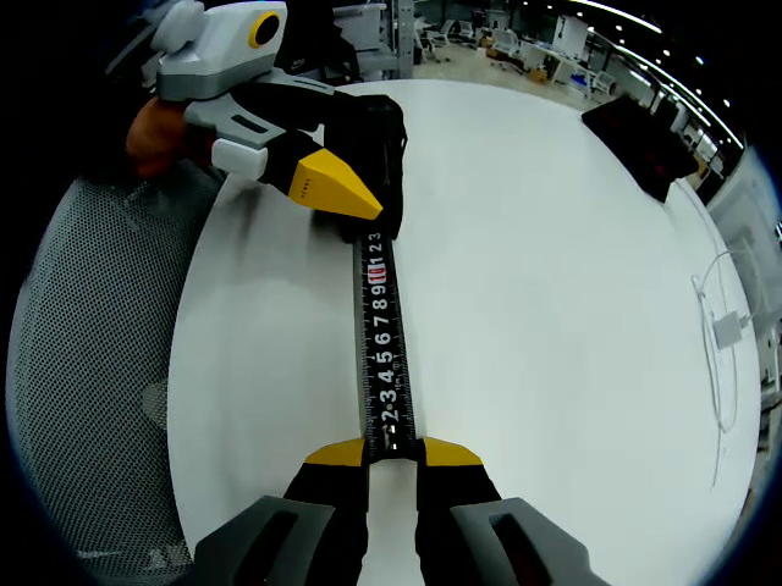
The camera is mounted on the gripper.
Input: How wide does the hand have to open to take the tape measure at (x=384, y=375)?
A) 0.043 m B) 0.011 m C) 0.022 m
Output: C
